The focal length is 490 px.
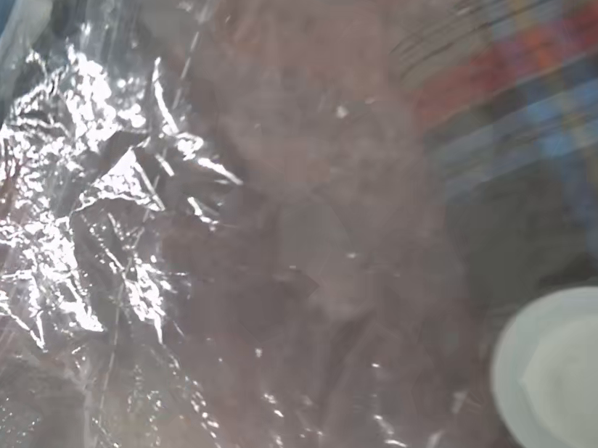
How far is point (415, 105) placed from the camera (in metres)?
0.246

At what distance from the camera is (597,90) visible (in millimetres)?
230

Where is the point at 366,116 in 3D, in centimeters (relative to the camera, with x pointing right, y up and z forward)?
(2.7, 4.7, 25.0)

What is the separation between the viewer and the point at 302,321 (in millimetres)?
233

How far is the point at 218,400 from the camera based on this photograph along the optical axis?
0.233 m

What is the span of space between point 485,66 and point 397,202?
0.211 ft

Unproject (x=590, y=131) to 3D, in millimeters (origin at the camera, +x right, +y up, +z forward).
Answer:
(104, 32, 227)

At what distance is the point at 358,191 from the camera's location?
0.795 feet

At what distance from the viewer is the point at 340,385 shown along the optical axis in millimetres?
223

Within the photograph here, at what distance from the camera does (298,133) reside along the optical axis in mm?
256

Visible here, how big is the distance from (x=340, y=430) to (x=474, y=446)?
4.9 centimetres

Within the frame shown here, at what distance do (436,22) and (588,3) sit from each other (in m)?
0.053

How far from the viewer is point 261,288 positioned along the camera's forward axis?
241mm

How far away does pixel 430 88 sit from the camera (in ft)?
0.809

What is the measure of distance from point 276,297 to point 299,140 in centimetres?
7.4

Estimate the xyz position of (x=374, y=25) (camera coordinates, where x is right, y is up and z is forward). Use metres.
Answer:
(0.031, 0.089, 0.261)
